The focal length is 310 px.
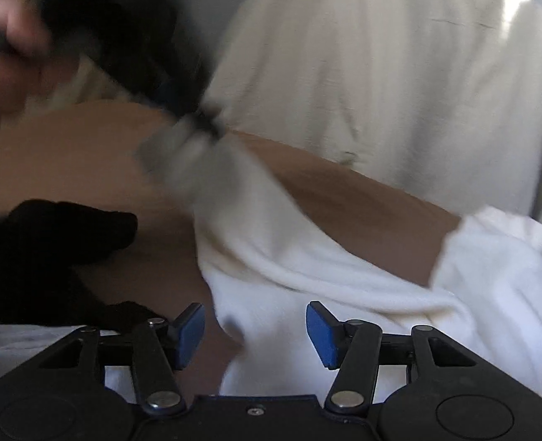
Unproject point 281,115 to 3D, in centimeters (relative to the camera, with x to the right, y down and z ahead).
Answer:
(2.6, -24.2, 69.6)

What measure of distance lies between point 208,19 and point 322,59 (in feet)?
1.36

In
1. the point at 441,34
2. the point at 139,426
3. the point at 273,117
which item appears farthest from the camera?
the point at 273,117

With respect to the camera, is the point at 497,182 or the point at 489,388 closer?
the point at 489,388

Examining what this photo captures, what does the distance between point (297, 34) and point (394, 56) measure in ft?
0.73

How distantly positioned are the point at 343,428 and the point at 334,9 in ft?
2.37

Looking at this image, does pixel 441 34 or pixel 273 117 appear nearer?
pixel 441 34

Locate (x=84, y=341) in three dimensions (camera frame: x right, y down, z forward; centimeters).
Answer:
(-5.4, 3.5, 7.5)

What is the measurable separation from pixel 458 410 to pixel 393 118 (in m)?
0.61

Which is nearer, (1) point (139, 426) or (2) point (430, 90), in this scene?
(1) point (139, 426)

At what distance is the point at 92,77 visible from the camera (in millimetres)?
678

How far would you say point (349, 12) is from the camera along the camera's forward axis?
1.788 feet

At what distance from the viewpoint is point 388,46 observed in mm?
529

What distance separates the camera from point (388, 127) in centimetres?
57.6

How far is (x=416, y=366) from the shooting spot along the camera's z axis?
2.74 inches

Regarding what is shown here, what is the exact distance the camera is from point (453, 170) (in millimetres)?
581

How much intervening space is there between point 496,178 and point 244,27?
26.54 inches

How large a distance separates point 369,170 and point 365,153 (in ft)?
0.12

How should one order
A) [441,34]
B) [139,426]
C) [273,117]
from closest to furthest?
[139,426]
[441,34]
[273,117]

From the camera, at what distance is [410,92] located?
55.0cm

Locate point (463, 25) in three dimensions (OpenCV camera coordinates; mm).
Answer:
(419, -425, 482)

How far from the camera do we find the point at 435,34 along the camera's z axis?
504mm

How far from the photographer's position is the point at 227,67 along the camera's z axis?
0.71 metres
